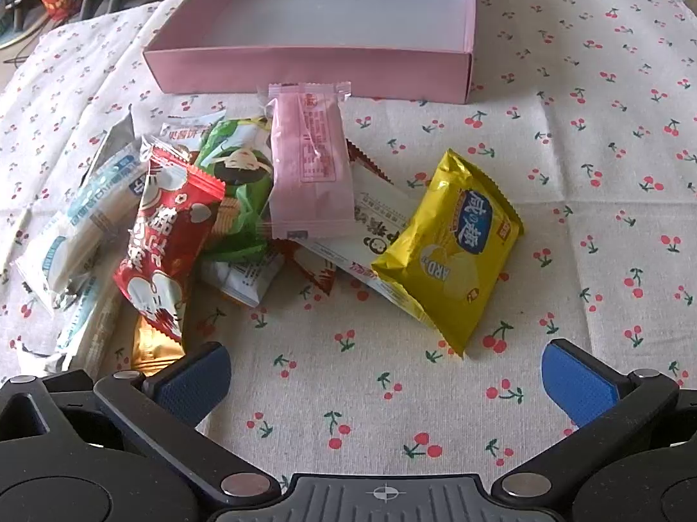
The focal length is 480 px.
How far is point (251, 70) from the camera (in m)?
0.327
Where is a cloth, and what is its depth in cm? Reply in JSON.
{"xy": [669, 248], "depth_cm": 24.8}
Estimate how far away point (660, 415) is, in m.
0.073
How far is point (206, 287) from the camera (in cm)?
25.3
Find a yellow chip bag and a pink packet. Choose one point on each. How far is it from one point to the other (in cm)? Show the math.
Yellow chip bag: at (448, 257), depth ≈ 22.2 cm
Pink packet: at (313, 191), depth ≈ 21.9 cm
Offset across the image ≈ 7.0 cm
Depth offset = 22.2 - 21.9 = 0.3 cm
Distance = sqrt(offset across the image^2 + depth offset^2) = sqrt(7.0^2 + 0.3^2) = 7.0 cm
